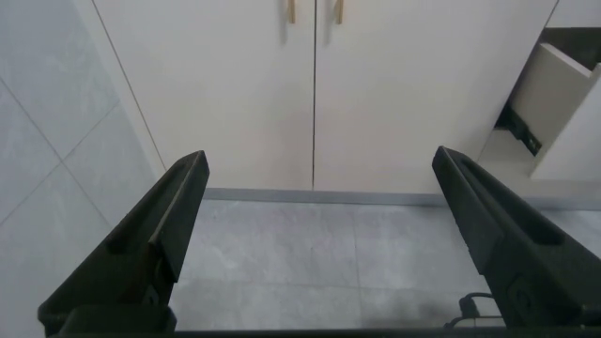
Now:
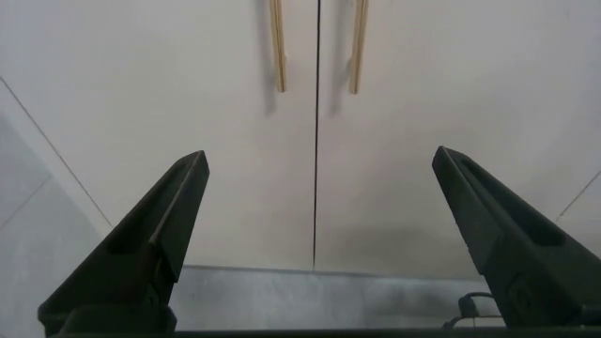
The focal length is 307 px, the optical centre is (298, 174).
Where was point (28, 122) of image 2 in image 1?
[116, 51]
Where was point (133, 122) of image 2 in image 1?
[189, 50]
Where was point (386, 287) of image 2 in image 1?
[371, 212]
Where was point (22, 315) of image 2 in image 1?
[104, 195]
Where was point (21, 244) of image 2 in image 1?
[104, 142]
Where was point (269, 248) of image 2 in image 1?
[279, 166]
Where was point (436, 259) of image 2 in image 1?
[407, 176]
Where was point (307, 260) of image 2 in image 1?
[308, 179]
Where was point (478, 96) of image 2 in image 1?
[420, 27]
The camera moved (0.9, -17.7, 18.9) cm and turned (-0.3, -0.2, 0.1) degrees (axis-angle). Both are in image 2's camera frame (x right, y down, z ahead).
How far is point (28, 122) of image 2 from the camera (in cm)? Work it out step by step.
In image 1: (116, 51)
Lens distortion: small
With the camera's turn undone = (116, 51) rotated by (0.3, 0.2, -0.1) degrees = (117, 50)
Parallax in x = 117 - 28 = 89 px
Pixels from centre = 117 - 298 = -181 px
Depth = (focal length * move right - pixels from centre * move ahead) / parallax = (307 * 0.9 - (-181) * 18.9) / 89 = (276.3 - (-3420.9)) / 89 = 3697.2 / 89 = 41.5 cm
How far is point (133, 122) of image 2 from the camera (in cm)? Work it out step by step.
In image 1: (189, 50)
Lens distortion: small
With the camera's turn undone = (189, 50) rotated by (0.3, 0.2, -0.1) degrees = (190, 48)
Parallax in y = 48 - 122 = -74 px
Pixels from centre = 48 - 174 = -126 px
Depth = (focal length * move down - pixels from centre * move ahead) / parallax = (307 * (-17.7) - (-126) * 18.9) / (-74) = (-5433.9 - (-2381.4)) / (-74) = -3052.5 / (-74) = 41.2 cm
